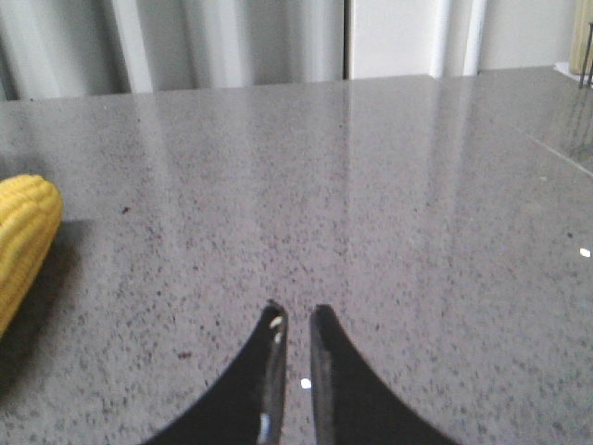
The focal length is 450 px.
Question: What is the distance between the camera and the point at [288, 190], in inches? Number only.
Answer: 13.7

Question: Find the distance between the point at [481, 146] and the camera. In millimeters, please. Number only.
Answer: 416

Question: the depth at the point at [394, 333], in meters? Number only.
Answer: 0.211

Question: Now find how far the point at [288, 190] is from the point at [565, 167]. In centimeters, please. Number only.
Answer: 22.6

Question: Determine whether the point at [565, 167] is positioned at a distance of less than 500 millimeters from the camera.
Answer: Yep

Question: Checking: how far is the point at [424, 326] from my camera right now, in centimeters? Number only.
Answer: 21.5

